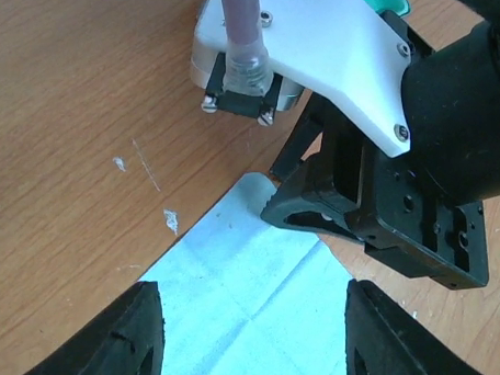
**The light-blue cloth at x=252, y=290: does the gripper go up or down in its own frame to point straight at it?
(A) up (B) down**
(B) down

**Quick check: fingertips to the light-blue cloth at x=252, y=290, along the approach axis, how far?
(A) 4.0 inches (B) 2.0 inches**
(A) 4.0 inches

